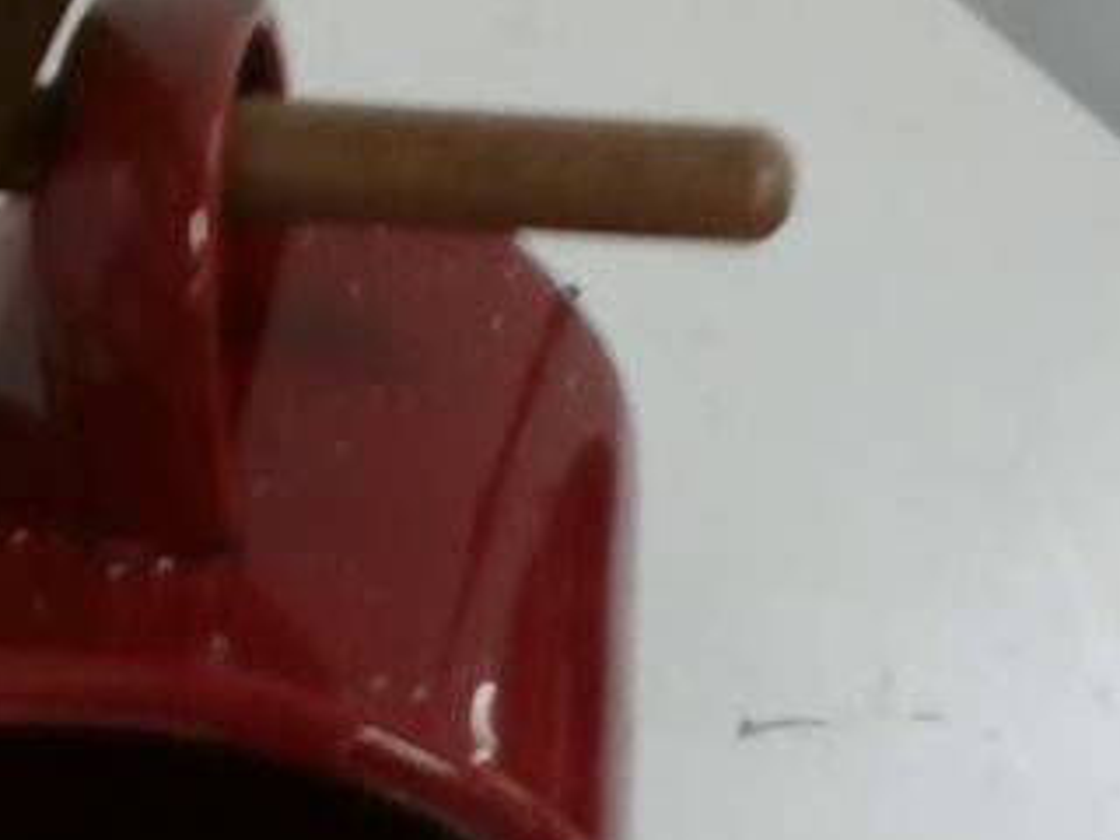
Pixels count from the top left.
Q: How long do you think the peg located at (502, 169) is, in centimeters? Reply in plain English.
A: The estimated length of the peg located at (502, 169) is 4.4 cm.
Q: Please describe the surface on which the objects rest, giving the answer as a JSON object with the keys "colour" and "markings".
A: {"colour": "white", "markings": "a few small dark marks"}
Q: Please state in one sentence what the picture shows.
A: The picture shows a close view of a glossy red object with a loop-shaped part, through which a brown rod appears to pass, against a white surface with a few dark marks.
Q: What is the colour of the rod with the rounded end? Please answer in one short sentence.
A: The rod is brown.
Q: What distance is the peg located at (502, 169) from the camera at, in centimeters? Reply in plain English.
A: The photo places the peg located at (502, 169) at a depth of 16.4 cm.
